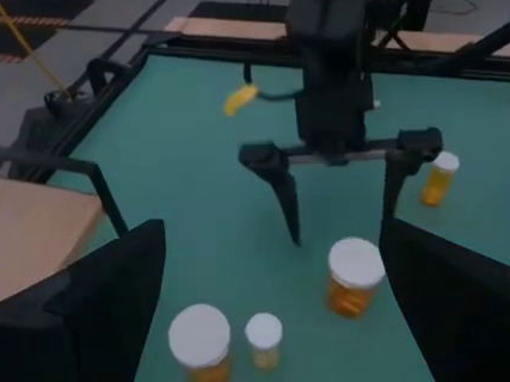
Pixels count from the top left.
From the camera's view, which way should the gripper move to reach the orange white-capped medicine bottle near (x=446, y=165): right or left?
=> right
Consider two statements: the orange white-capped medicine bottle near (x=446, y=165) is to the right of the white cap near (x=200, y=330), and the orange white-capped medicine bottle near (x=446, y=165) is to the left of the white cap near (x=200, y=330). Which statement holds, the second claim or the first claim?
=> the first claim
To drag a selection box from the center of the orange white-capped medicine bottle near (x=446, y=165) to the center of the white cap near (x=200, y=330) in top-origin pixel coordinates, would the y displacement be negative or positive?
=> positive
If the picture loses rows of pixels from its top, does the orange white-capped medicine bottle near (x=446, y=165) outlast the white cap near (x=200, y=330)?
=> no
